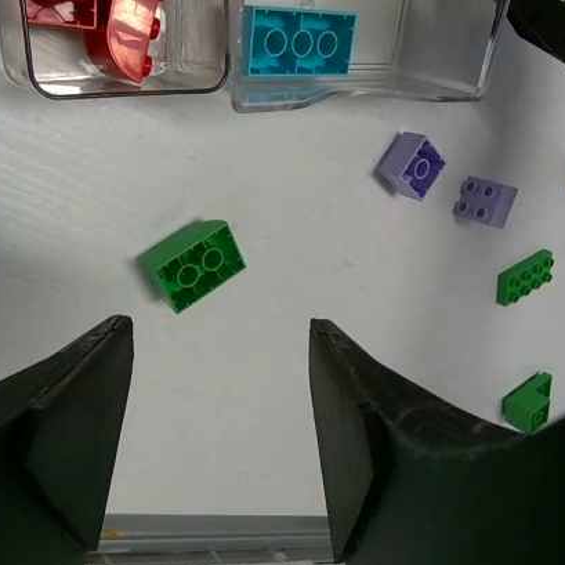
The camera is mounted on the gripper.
the single cyan brick @ [296, 40] depth along approach from the gripper tips: 18.4 cm
fingertip-to-single cyan brick @ [296, 40] lateral offset: right by 3.4 cm
